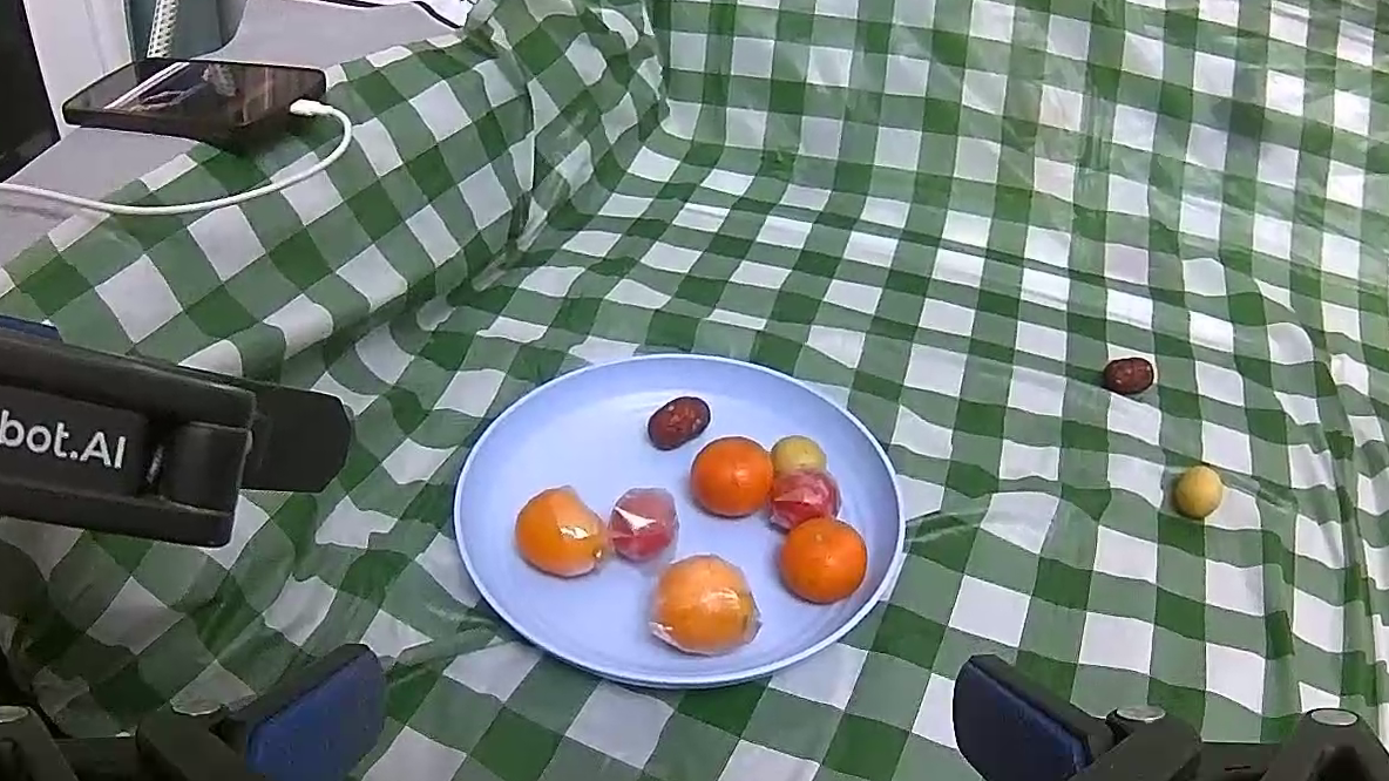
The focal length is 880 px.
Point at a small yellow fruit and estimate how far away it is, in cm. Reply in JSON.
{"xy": [1196, 494], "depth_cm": 39.0}
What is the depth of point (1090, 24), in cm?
54.4
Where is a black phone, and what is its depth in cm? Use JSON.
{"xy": [180, 96], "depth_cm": 39.3}
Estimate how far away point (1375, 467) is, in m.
0.403
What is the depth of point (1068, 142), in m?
0.576
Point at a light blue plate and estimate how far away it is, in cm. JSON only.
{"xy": [576, 430], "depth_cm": 43.6}
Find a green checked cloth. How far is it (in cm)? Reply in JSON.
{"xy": [928, 54], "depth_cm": 59.3}
